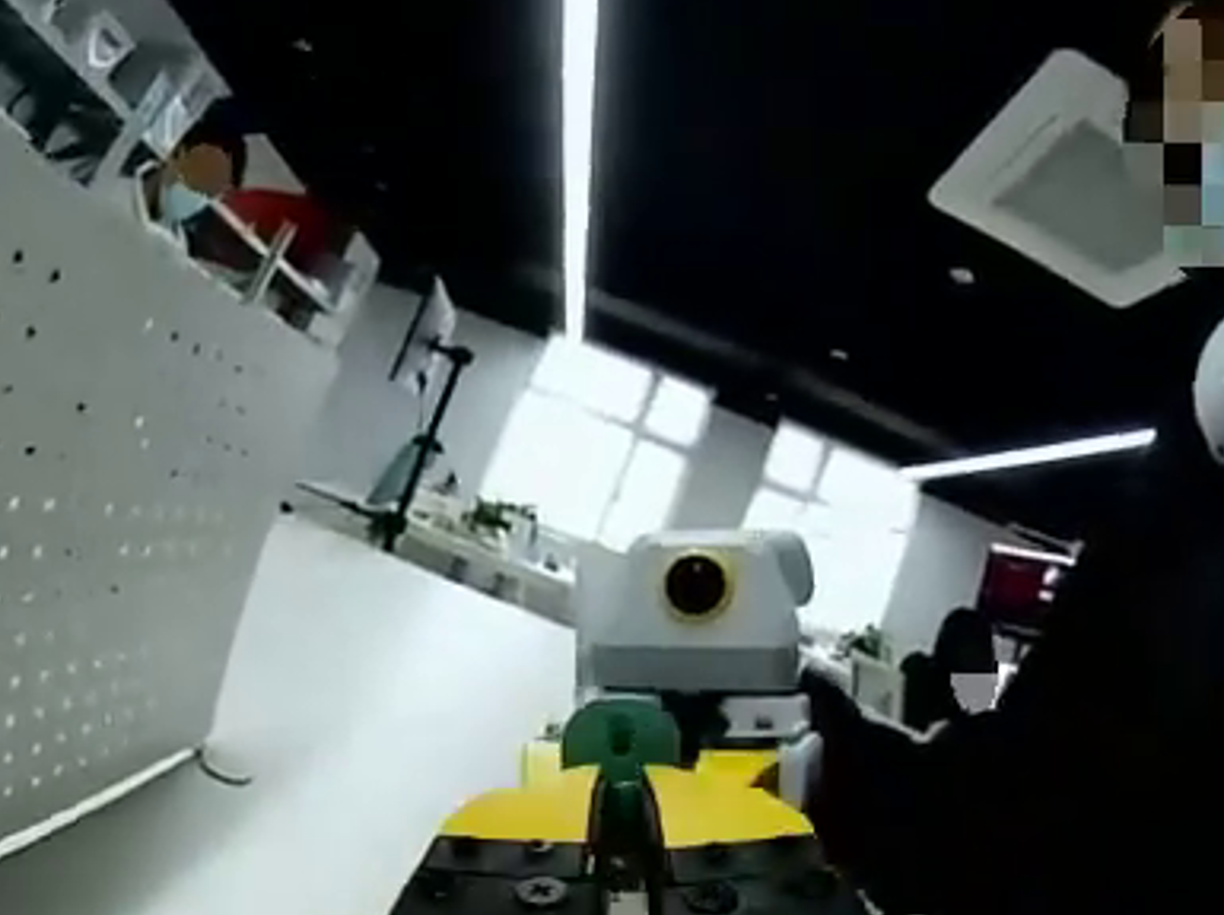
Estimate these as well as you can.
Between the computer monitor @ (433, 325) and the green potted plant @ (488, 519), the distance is 195.8 centimeters.
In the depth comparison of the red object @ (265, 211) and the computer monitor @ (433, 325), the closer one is the computer monitor.
